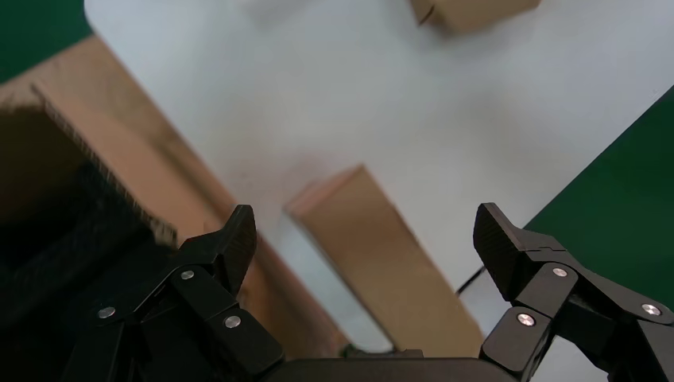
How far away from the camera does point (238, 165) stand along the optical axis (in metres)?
0.43

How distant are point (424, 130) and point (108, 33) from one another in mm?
407

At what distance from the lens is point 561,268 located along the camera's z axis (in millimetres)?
108

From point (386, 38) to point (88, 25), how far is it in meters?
0.37

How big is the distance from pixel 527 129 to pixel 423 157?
165 millimetres

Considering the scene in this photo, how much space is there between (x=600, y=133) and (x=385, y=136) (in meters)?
0.34

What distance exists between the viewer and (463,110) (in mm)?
479

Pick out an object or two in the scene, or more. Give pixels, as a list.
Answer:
- box (382, 255)

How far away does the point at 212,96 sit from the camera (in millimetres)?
423

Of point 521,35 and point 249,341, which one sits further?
point 521,35

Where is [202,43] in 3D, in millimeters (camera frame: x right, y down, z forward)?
(-166, -186, 421)

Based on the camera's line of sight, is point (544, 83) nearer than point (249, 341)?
No

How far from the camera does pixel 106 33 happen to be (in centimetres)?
40.3

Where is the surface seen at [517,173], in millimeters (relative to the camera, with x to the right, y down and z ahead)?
(257, -32, 492)

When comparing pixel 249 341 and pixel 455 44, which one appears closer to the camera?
pixel 249 341

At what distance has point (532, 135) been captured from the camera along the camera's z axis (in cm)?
49.6

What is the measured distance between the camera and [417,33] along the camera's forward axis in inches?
18.47

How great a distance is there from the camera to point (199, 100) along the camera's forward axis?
0.42 metres
